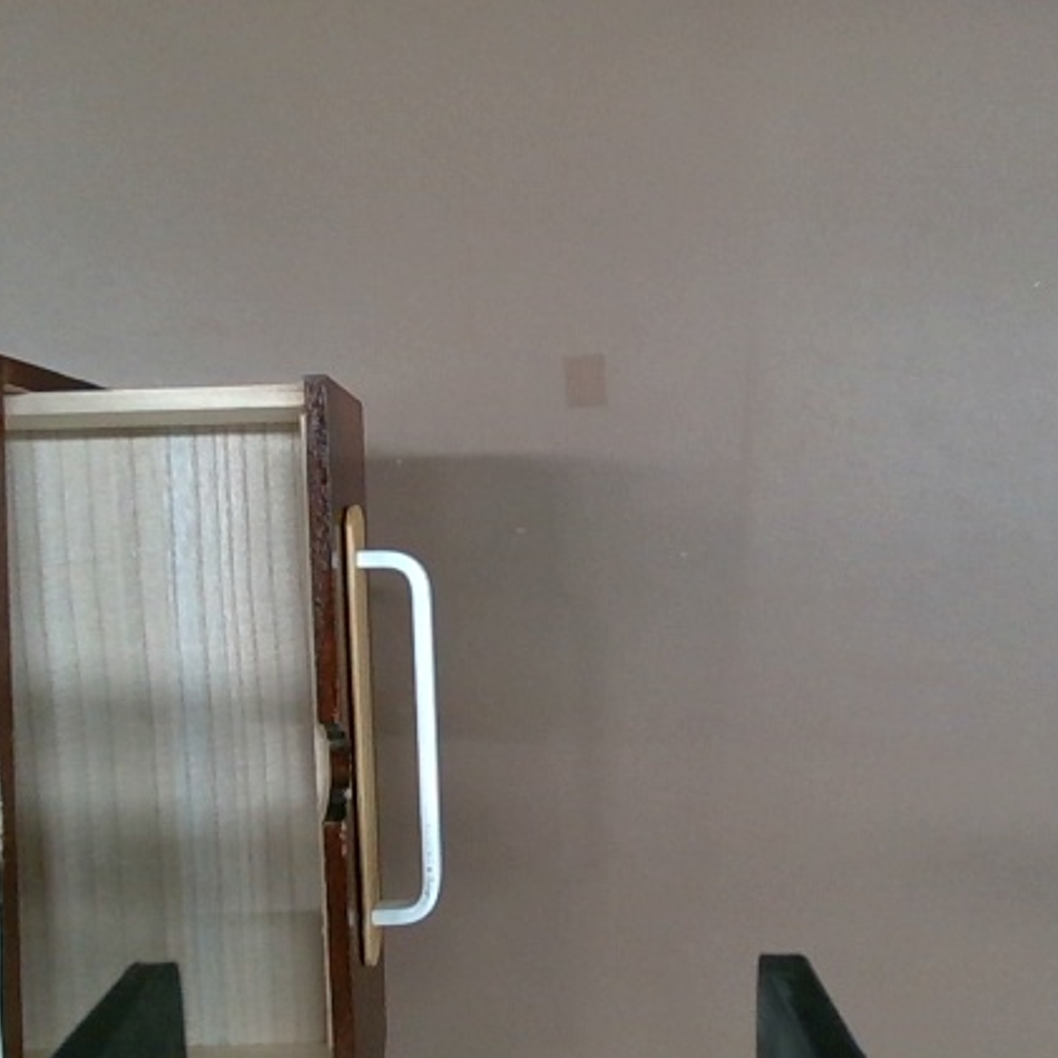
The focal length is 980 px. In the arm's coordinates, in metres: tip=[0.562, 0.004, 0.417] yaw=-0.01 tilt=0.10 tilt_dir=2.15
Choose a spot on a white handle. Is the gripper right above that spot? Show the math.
White handle: pixel (373, 561)
Spot straight below the gripper: (549, 643)
Error right in the image ≈ -0.072 m
Error up in the image ≈ 0.053 m
Image right, in the arm's axes = (cos(yaw), sin(yaw)) = (cos(-0.01), sin(-0.01)) = (1.000, -0.010)
Image up, in the arm's axes = (-sin(yaw), cos(yaw)) = (0.010, 1.000)
Move = error right × image right + error up × image up = -0.072 × (1.000, -0.010) + 0.053 × (0.010, 1.000) = (-0.071, 0.054) m
Goal = tip + move = (0.562, 0.004) + (-0.071, 0.054) = (0.491, 0.058) m
Length of the move = √((-0.071)² + 0.054²) = 0.089 m
Lined up (within 0.02 m)? 0.089 ≥ 0.02, so no
